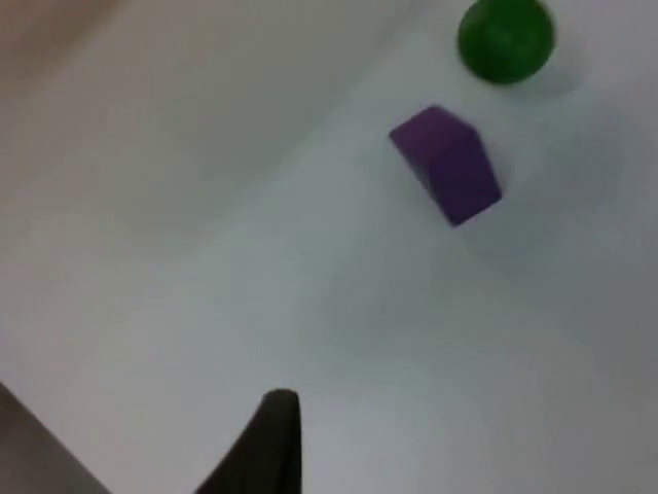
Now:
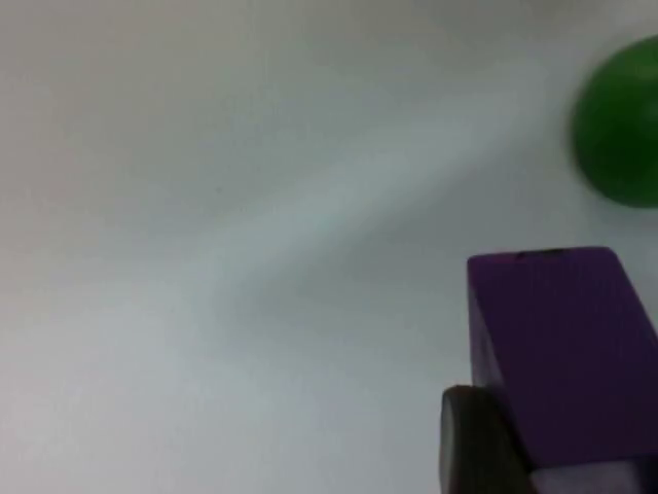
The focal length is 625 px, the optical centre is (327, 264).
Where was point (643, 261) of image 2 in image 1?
[590, 105]
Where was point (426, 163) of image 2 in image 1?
[420, 89]
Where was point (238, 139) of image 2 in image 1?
[301, 113]
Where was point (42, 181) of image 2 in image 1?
[199, 172]
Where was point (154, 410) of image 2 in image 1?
[299, 293]
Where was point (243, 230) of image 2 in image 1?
[320, 165]
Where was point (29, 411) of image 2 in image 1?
[225, 314]
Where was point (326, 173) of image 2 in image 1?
[360, 115]
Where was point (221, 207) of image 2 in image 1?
[303, 155]
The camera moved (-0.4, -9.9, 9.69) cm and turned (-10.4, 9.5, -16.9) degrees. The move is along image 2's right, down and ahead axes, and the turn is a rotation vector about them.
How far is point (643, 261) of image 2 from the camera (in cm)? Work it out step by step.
In image 1: (590, 105)
Lens distortion: small
Without the rotation = (590, 105) rotated by (10.4, -9.5, 16.9) degrees = (536, 63)
Disparity in y = 63 - 261 = -198 px
Pixels from centre = 63 - 264 = -201 px
Depth = (focal length * move down - pixels from centre * move ahead) / disparity = (625 * (-9.9) - (-201) * 9.69) / (-198) = (-6187.5 - (-1947.69)) / (-198) = -4239.81 / (-198) = 21.4 cm
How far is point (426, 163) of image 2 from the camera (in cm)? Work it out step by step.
In image 1: (420, 89)
Lens distortion: small
Without the rotation = (420, 89) rotated by (10.4, -9.5, 16.9) degrees = (386, -13)
Disparity in y = -13 - 163 = -176 px
Pixels from centre = -13 - 264 = -277 px
Depth = (focal length * move down - pixels from centre * move ahead) / disparity = (625 * (-9.9) - (-277) * 9.69) / (-176) = (-6187.5 - (-2684.13)) / (-176) = -3503.37 / (-176) = 19.9 cm
